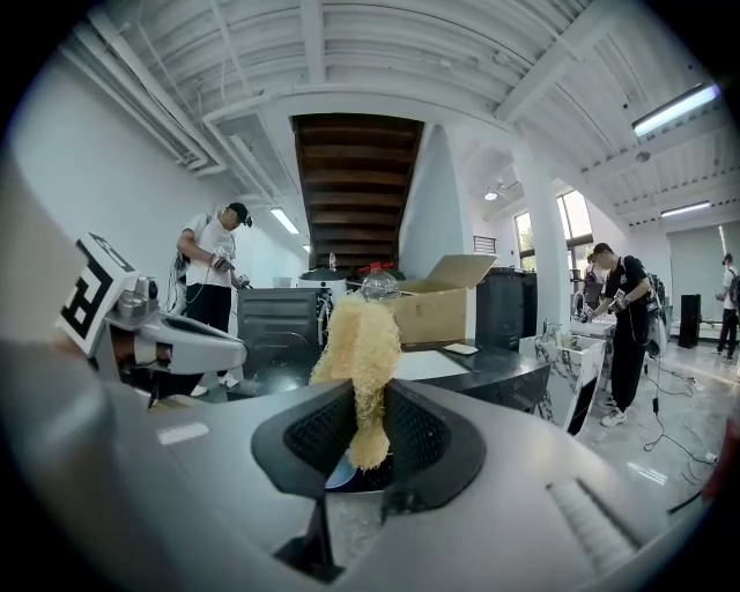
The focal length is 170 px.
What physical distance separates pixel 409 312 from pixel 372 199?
5.562 feet

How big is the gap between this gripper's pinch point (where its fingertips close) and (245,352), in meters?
0.12

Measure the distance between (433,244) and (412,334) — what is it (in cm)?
106.1

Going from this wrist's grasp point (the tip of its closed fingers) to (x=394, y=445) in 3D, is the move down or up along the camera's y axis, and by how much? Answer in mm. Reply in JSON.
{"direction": "down", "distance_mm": 37}

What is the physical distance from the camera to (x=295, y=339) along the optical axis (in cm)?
94.7

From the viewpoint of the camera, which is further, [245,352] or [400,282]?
[400,282]

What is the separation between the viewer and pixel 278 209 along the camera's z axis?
2.69m

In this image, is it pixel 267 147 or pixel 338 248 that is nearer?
pixel 267 147

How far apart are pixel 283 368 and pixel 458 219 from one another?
1.39m

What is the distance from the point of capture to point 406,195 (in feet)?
6.26

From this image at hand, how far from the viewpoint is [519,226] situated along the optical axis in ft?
11.73

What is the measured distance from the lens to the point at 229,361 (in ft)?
0.42

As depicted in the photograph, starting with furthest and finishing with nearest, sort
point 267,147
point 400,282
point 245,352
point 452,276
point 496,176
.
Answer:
point 496,176 > point 267,147 > point 400,282 > point 452,276 > point 245,352

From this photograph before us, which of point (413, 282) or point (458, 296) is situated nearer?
point (458, 296)

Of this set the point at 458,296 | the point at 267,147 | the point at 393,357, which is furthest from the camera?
the point at 267,147

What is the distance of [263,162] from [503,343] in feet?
10.77

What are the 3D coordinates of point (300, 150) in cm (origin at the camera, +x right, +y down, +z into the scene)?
(-72.8, -146.0, 141.5)

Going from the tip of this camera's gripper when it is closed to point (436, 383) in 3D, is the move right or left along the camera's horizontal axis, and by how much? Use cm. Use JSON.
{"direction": "right", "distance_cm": 19.1}

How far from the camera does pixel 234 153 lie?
4.061ft

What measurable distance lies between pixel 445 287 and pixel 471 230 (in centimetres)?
49.2

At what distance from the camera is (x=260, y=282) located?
3.21 meters

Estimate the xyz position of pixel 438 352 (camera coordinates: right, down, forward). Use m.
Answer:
(0.303, 0.262, 0.737)

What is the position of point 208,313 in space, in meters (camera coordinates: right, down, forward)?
(-1.259, 0.155, 1.060)

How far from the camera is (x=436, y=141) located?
129.4 cm

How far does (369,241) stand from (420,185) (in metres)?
1.07

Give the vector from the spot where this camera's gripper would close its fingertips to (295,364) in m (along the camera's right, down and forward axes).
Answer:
(-0.261, 0.197, 0.456)

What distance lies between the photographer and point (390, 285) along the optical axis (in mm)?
1032
